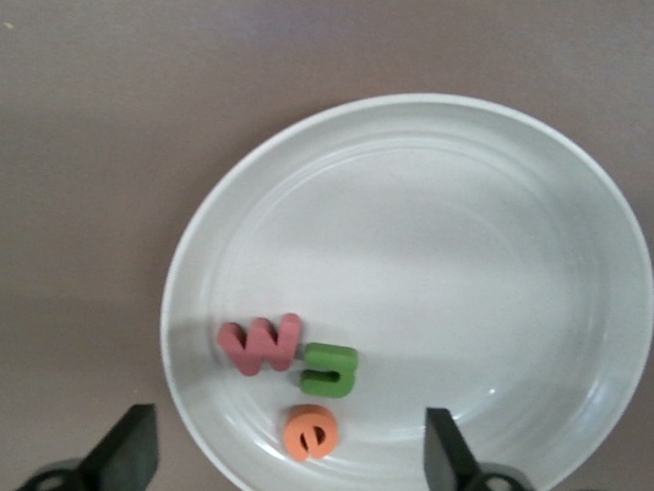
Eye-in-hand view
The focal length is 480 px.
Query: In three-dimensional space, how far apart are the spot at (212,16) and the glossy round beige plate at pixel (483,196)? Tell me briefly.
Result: Roughly 127 millimeters in a straight line.
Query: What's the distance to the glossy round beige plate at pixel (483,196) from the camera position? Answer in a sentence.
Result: It's roughly 194 millimeters from the lens.
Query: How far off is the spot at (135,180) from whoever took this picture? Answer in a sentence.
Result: The depth is 194 millimeters.
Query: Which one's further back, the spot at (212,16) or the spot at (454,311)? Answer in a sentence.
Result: The spot at (454,311) is more distant.
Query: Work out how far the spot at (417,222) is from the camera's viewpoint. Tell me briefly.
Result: 198 millimeters or so.
